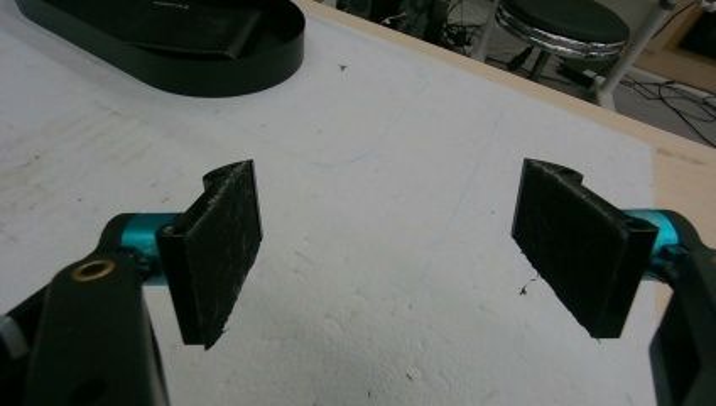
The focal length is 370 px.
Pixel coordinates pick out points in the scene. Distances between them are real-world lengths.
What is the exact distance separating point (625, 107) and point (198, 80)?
199.3 centimetres

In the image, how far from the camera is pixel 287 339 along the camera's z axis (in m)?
0.167

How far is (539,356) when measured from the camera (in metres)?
0.176

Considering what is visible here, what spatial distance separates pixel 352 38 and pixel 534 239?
13.04 inches

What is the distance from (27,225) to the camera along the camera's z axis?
18.8 cm

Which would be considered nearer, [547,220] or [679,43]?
[547,220]

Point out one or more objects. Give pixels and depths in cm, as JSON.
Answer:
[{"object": "black oval tray", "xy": [254, 68], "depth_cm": 27.5}, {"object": "wallet", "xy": [184, 32], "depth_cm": 31.2}, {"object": "white mat", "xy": [380, 170], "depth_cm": 25.0}]

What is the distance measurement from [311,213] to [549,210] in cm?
14.3

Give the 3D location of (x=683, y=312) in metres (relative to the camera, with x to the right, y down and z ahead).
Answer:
(0.059, 0.020, 0.066)

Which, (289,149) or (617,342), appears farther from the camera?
(289,149)

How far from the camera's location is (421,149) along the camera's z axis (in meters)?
0.269

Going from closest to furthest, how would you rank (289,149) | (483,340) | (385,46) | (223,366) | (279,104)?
(223,366), (483,340), (289,149), (279,104), (385,46)

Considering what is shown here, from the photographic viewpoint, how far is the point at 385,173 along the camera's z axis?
24.8 cm

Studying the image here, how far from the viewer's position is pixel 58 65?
0.283 meters

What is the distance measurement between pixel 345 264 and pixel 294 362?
56 millimetres

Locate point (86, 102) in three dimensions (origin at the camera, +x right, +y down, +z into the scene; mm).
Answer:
(-192, -71, 258)

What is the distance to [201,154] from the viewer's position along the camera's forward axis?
0.238 metres

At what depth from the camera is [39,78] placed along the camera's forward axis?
0.881 feet
